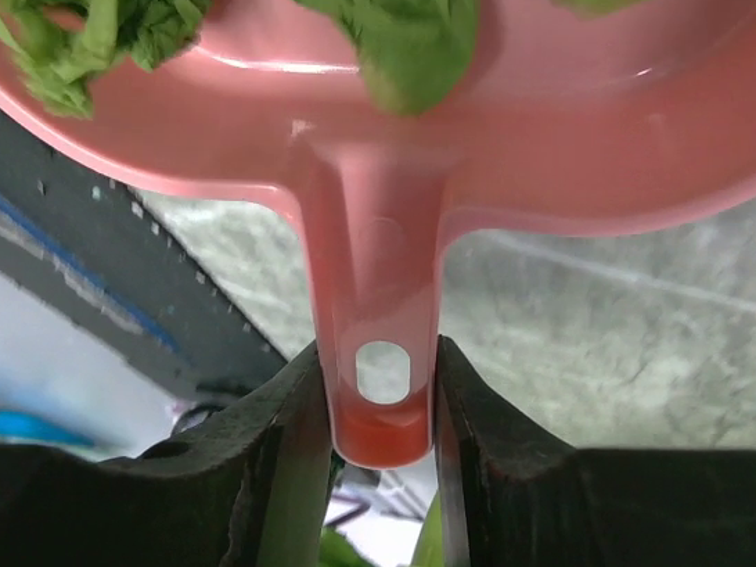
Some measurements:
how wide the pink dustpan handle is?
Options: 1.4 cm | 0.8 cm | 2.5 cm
2.5 cm
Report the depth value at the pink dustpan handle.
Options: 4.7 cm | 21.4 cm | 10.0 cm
10.0 cm
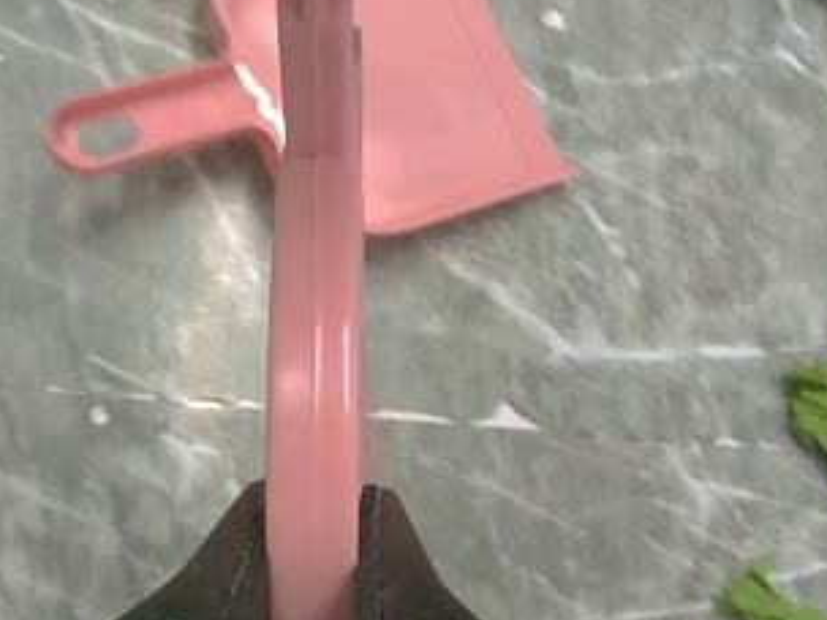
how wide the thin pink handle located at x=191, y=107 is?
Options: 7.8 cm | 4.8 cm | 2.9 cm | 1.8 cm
2.9 cm
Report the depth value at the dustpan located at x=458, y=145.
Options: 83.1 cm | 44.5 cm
44.5 cm
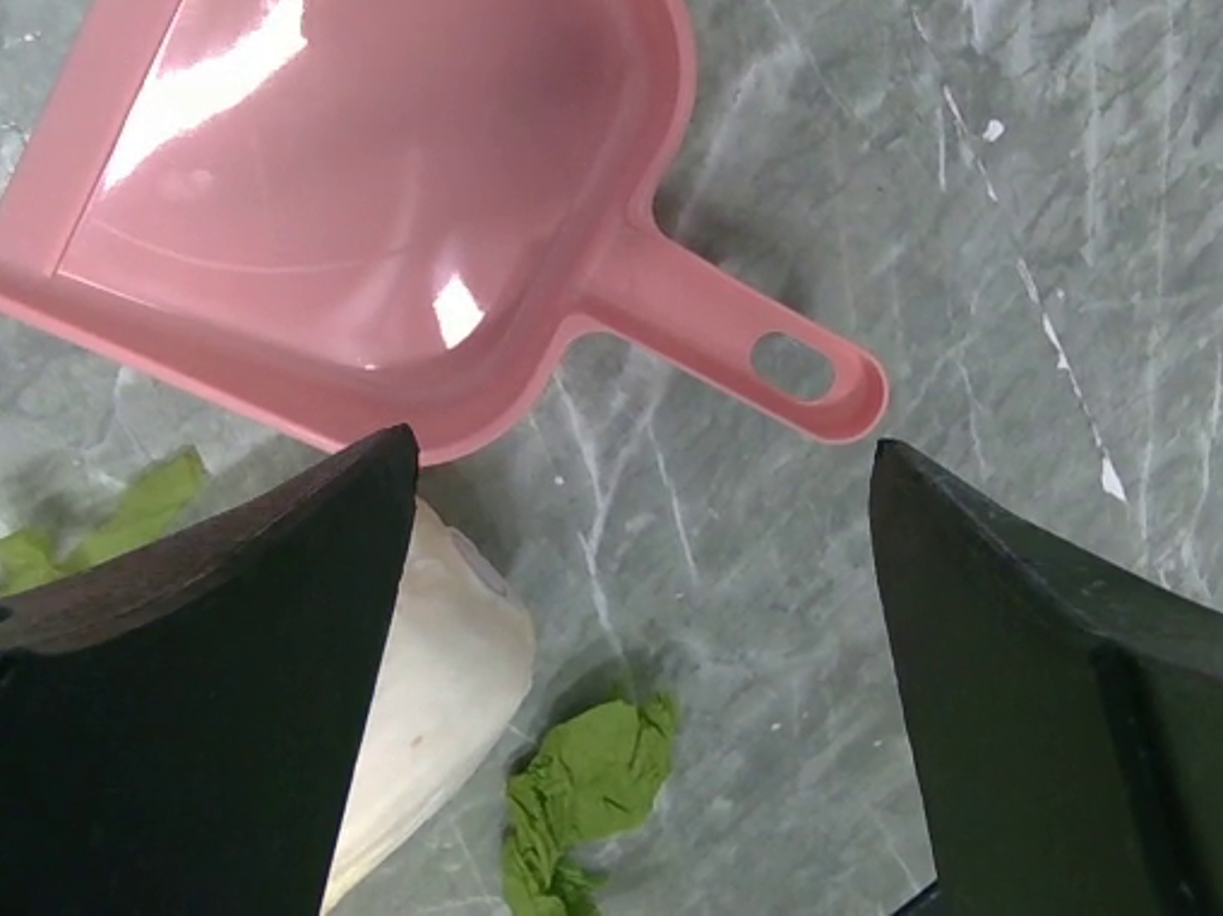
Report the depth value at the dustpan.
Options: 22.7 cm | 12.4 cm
22.7 cm
